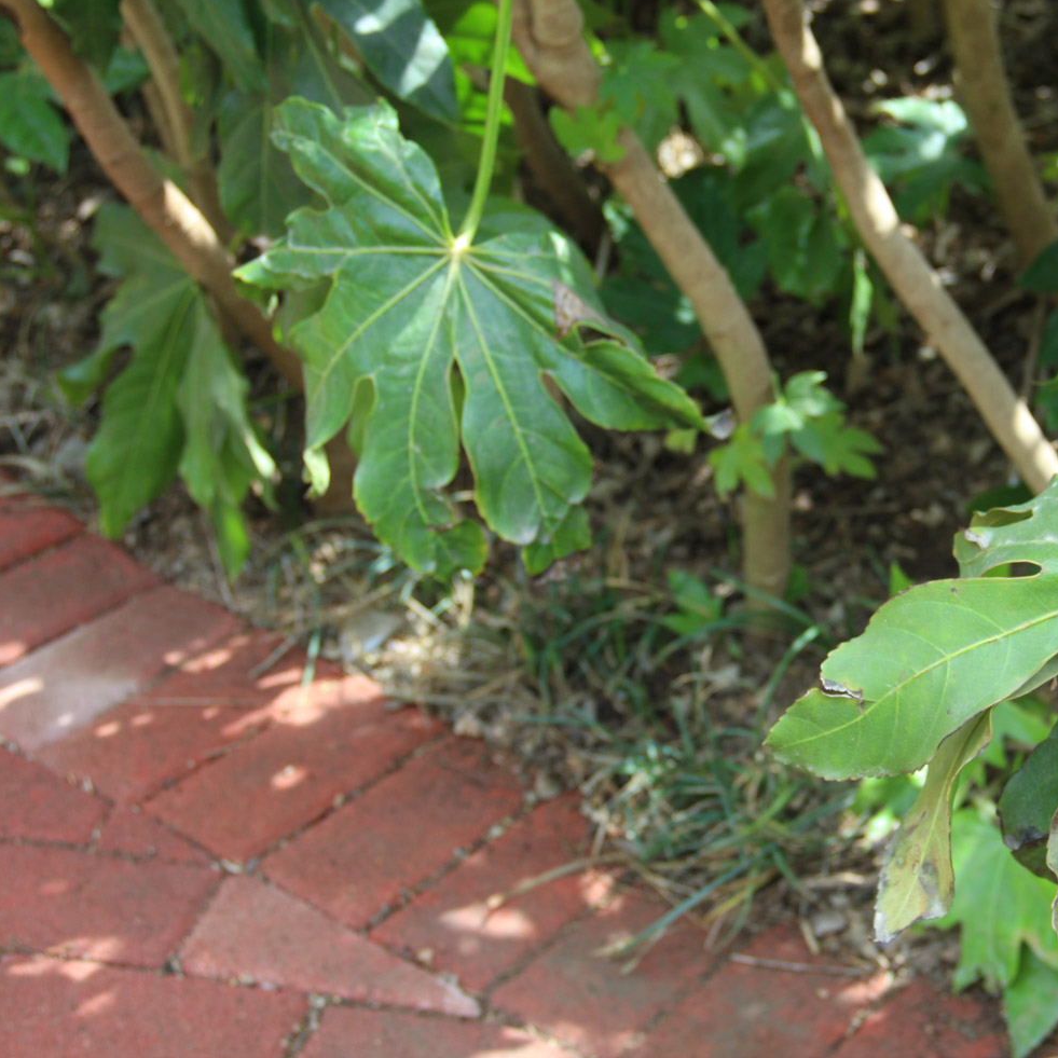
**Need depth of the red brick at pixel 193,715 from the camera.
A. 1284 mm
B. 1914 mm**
A

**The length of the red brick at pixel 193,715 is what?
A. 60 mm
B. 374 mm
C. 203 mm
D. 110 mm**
C

